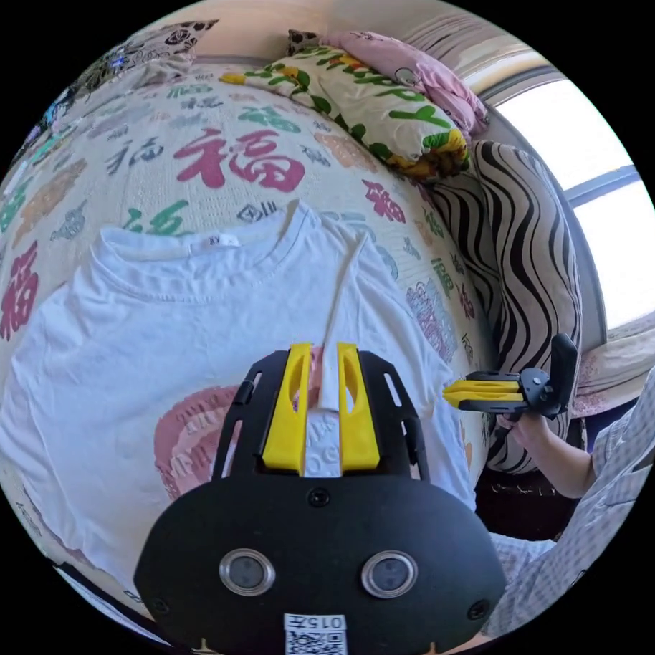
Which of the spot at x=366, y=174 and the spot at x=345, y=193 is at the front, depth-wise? spot at x=345, y=193
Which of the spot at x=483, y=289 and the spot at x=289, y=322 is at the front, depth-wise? spot at x=289, y=322
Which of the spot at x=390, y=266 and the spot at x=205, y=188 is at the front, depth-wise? spot at x=205, y=188
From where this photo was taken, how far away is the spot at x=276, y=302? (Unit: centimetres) 20.9
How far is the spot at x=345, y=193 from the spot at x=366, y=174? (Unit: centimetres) 16.0
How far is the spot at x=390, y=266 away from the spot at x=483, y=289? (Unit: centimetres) 53.8
